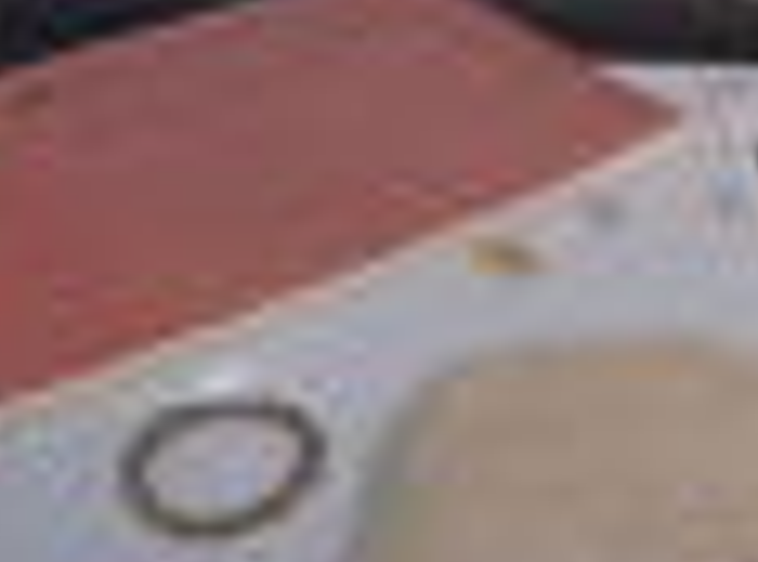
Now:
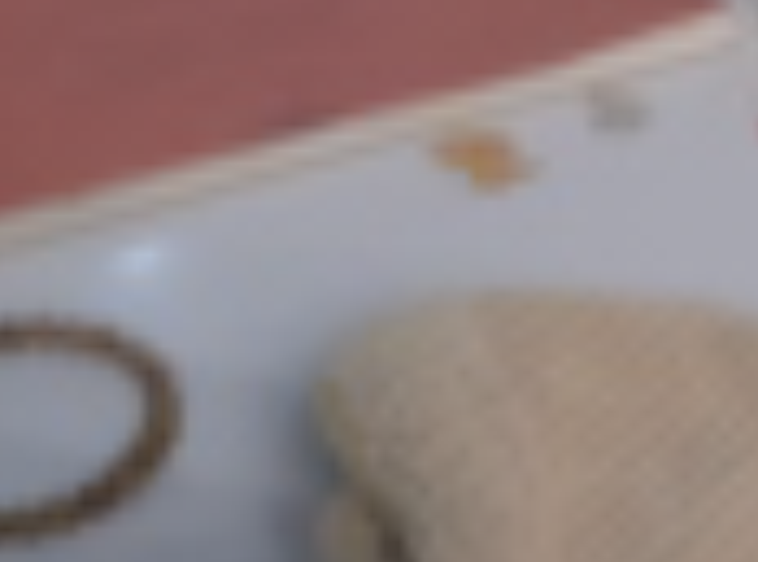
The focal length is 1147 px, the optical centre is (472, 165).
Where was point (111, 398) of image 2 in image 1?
[276, 443]
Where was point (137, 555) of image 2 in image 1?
[309, 534]
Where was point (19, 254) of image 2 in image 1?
[196, 361]
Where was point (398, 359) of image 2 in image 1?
[462, 389]
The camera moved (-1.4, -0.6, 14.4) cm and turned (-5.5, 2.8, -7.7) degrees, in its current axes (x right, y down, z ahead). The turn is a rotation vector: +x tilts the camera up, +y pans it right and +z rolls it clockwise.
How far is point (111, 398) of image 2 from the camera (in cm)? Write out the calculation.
Match in image 1: (276, 443)
Lens distortion: too large to triangulate
Estimated depth ~ 26.2 cm
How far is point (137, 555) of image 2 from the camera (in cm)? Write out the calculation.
Match in image 1: (309, 534)
Lens distortion: too large to triangulate
Estimated depth ~ 23.1 cm
